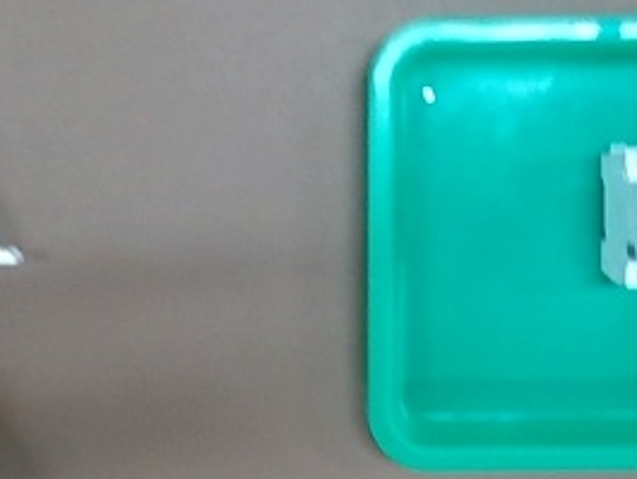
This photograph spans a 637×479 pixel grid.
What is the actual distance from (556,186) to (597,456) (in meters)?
0.163

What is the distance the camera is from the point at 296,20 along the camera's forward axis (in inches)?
21.63

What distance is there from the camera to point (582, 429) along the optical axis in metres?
0.572

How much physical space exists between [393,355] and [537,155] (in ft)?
0.481

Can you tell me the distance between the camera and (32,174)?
21.86 inches

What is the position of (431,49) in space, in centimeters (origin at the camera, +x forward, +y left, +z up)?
(53.6, -6.3, 10.7)

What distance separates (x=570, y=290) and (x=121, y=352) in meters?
0.278

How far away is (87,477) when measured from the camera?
0.580 meters

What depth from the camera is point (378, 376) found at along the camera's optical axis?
0.550m

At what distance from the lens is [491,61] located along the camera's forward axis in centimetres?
55.4

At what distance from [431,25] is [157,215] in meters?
0.195

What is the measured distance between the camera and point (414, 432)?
0.559 meters

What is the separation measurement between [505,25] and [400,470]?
276 mm

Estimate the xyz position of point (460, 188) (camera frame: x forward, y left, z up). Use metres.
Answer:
(0.564, -0.084, 0.030)

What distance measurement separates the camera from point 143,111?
553 millimetres

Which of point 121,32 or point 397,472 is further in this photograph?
point 397,472

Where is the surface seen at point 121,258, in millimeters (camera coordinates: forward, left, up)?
(563, 121, -12)

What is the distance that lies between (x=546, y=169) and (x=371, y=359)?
154mm

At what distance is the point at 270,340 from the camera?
0.572m
